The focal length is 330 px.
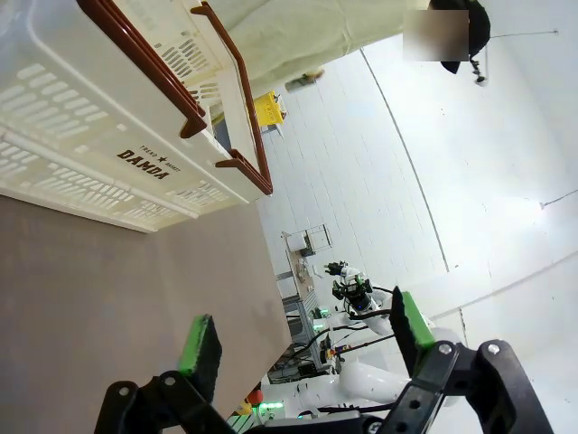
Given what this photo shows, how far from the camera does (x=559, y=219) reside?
11.903 feet

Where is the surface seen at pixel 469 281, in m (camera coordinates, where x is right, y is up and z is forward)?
(2.503, -0.827, 4.072)

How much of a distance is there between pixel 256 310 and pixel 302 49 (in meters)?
0.722

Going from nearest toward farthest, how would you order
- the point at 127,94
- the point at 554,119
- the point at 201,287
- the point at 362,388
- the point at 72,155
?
the point at 127,94, the point at 72,155, the point at 201,287, the point at 362,388, the point at 554,119

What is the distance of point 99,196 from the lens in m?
0.303

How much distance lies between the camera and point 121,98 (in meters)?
0.179

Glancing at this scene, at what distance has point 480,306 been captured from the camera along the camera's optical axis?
13.030ft

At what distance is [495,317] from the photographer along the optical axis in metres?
3.899

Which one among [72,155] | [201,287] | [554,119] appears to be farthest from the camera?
[554,119]

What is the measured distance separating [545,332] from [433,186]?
2868mm

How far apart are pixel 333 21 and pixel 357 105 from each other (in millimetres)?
4120

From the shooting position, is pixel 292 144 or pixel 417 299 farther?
pixel 292 144

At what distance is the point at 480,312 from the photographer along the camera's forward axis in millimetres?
3962

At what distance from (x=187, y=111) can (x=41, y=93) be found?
0.339 feet

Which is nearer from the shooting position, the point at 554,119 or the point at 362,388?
the point at 362,388

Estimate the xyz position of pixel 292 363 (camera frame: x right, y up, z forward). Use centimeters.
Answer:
(1.8, -126.8, 278.0)

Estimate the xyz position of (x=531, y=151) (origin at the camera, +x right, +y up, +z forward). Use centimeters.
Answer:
(353.8, 104.0, 381.3)

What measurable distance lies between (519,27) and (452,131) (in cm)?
241.5

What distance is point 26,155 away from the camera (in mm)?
188

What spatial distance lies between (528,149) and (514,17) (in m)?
2.331

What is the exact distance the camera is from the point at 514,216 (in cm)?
390.2

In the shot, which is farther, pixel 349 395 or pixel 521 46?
pixel 521 46

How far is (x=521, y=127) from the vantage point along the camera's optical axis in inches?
151.64
